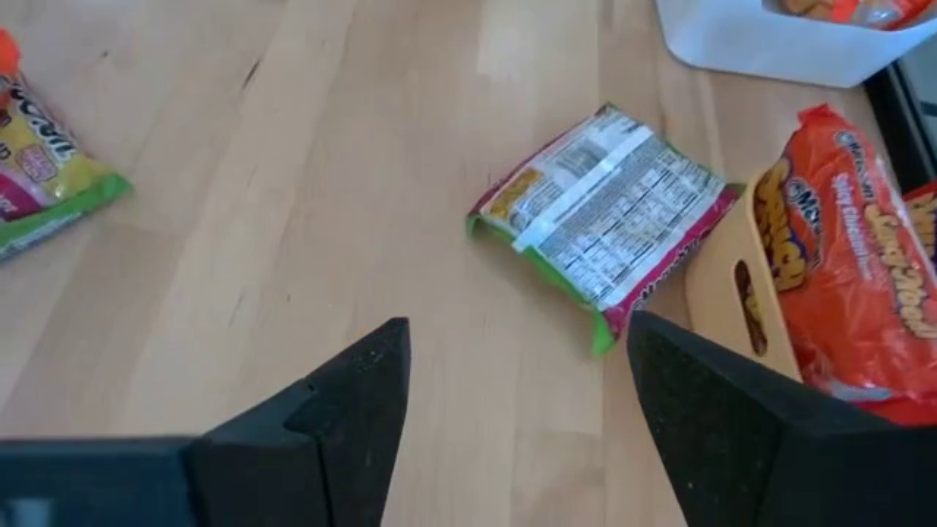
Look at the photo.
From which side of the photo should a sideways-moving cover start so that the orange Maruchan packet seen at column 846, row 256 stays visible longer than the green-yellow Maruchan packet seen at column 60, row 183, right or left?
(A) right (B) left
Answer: B
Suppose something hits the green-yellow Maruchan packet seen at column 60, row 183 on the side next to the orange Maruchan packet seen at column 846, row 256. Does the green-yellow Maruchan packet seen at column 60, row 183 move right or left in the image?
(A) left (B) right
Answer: A
